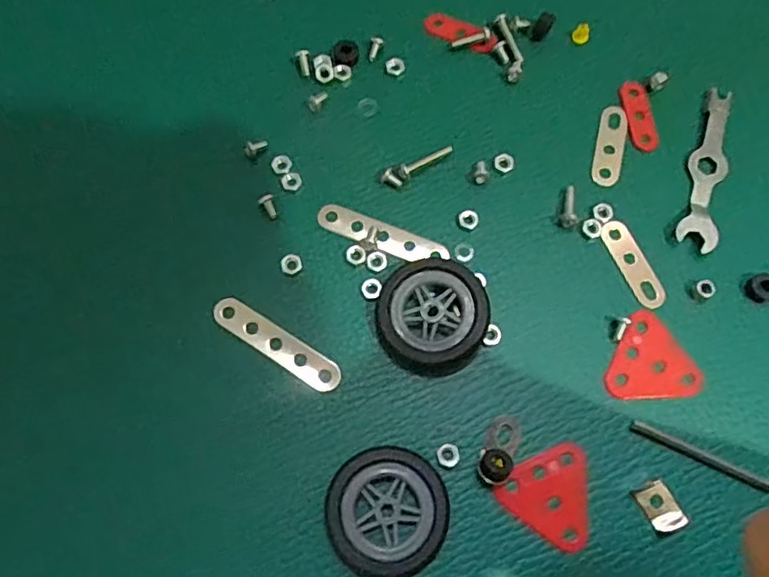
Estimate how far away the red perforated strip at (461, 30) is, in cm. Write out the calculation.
Edge pixels: (423, 20), (495, 45)
True size across the line of sight ≈ 3.0 cm
Size in the image = √((495 − 423)² + (45 − 20)²) = 76 px
Focal length ≈ 610 px
Distance = focal length × true size / size in the image = 610 × 3.0 / 76 = 24.1 cm
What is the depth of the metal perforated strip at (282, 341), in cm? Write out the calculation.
Edge pixels: (216, 303), (338, 385)
True size across the line of sight ≈ 4.9 cm
Size in the image = √((338 − 216)² + (385 − 303)²) = 147 px
Distance = focal length × true size / size in the image = 610 × 4.9 / 147 = 20.3 cm
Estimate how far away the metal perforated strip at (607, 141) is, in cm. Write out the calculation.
Edge pixels: (616, 105), (602, 187)
True size across the line of sight ≈ 3.1 cm
Size in the image = √((616 − 602)² + (187 − 105)²) = 83 px
Distance = focal length × true size / size in the image = 610 × 3.1 / 83 = 22.8 cm
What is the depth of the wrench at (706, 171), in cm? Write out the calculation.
Edge pixels: (730, 92), (701, 254)
True size across the line of sight ≈ 6.0 cm
Size in the image = √((730 − 701)² + (254 − 92)²) = 165 px
Distance = focal length × true size / size in the image = 610 × 6.0 / 165 = 22.2 cm
